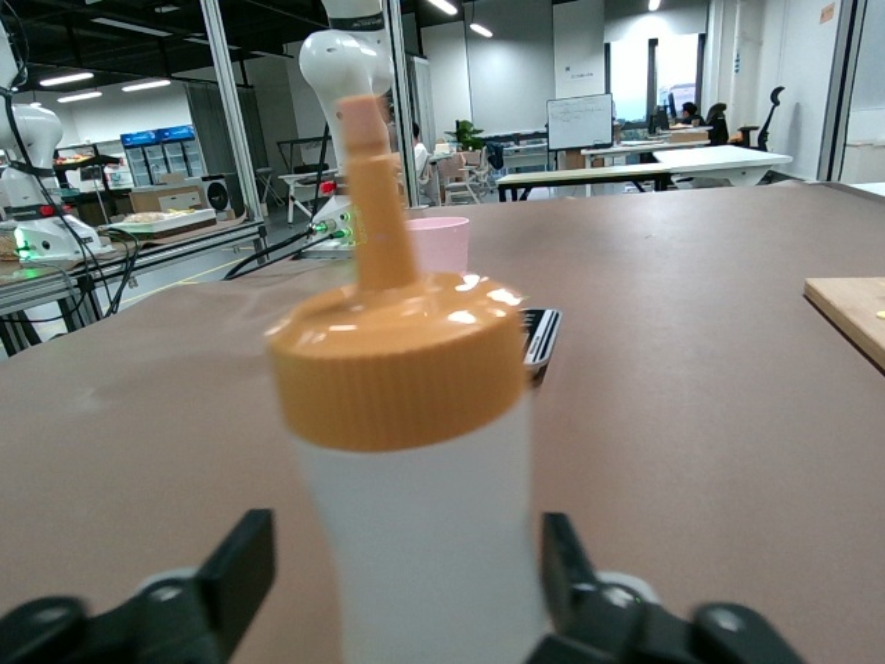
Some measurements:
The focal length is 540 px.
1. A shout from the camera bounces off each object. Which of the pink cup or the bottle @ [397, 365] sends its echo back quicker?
the bottle
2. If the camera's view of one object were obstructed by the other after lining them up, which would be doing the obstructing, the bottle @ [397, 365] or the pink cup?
the bottle
